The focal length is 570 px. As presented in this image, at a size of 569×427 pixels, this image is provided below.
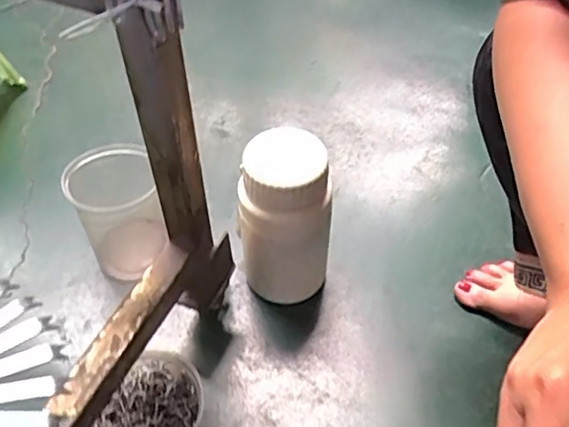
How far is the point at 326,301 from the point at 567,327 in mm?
470

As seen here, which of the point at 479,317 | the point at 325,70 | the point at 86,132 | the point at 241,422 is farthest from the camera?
the point at 325,70

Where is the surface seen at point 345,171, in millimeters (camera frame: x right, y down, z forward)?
(88, -60, 823)

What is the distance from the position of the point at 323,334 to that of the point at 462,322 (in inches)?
6.32

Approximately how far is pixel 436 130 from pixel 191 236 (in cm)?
50.1

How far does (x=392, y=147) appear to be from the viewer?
0.853 metres

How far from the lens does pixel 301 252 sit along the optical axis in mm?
608

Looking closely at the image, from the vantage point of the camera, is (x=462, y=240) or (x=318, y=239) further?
(x=462, y=240)

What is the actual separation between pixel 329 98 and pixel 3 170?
504mm

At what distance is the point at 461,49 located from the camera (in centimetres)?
100.0

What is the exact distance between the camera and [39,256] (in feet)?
2.358

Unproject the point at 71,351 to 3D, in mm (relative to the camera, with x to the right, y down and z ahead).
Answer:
(-238, 154, 641)

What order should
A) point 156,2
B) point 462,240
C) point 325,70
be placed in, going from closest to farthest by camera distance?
point 156,2 < point 462,240 < point 325,70

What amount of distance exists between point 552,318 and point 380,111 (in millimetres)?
710

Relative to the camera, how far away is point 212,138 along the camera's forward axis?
86.2 centimetres

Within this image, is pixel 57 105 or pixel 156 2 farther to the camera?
pixel 57 105

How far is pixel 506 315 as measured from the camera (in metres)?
0.652

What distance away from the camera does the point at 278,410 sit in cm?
59.5

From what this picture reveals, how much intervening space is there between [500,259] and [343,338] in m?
0.232

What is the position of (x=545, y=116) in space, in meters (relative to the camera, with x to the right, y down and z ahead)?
(0.133, -0.049, 0.291)

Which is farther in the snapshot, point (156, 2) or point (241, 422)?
point (241, 422)

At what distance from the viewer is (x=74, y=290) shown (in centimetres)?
68.8

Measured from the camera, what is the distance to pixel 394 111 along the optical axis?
0.912m
